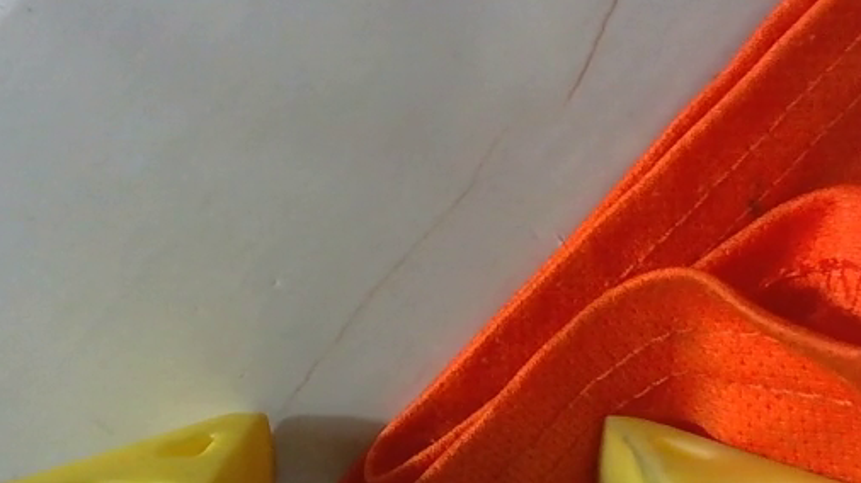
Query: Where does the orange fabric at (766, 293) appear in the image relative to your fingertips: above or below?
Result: Above
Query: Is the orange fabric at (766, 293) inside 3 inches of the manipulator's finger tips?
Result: Yes
